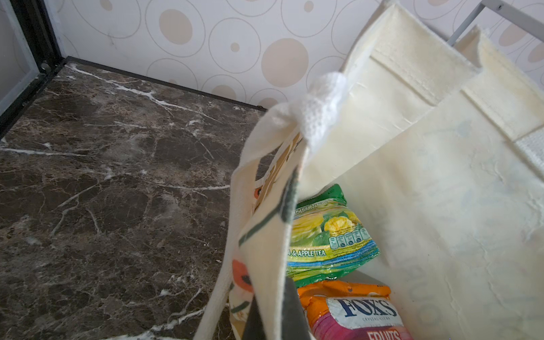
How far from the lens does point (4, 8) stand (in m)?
0.340

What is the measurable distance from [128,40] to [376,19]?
0.474 meters

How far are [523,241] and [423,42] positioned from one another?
179mm

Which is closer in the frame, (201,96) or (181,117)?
(181,117)

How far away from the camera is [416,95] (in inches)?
5.77

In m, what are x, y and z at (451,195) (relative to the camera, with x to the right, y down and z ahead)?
(0.168, 0.022, 0.211)

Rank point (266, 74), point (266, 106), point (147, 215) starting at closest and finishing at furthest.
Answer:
point (147, 215) < point (266, 74) < point (266, 106)

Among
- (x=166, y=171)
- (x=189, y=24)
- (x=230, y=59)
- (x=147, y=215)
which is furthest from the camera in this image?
(x=230, y=59)

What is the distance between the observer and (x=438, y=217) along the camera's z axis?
0.739ft

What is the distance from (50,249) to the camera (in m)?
0.253

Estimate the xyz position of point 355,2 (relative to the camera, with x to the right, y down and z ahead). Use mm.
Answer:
(155, -292, 412)

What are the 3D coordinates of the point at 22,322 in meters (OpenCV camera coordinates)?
(-0.234, 0.133, 0.218)

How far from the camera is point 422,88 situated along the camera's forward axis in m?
0.142

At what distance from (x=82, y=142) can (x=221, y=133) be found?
0.210 m

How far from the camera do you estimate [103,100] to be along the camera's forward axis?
384 millimetres

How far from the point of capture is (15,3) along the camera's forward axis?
0.342 m

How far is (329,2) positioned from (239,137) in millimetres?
289

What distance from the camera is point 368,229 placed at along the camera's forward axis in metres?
0.293

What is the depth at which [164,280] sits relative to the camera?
27.6 centimetres

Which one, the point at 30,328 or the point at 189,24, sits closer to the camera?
the point at 30,328

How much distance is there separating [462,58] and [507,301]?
201mm

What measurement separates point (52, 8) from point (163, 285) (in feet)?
1.524

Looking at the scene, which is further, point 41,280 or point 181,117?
point 181,117
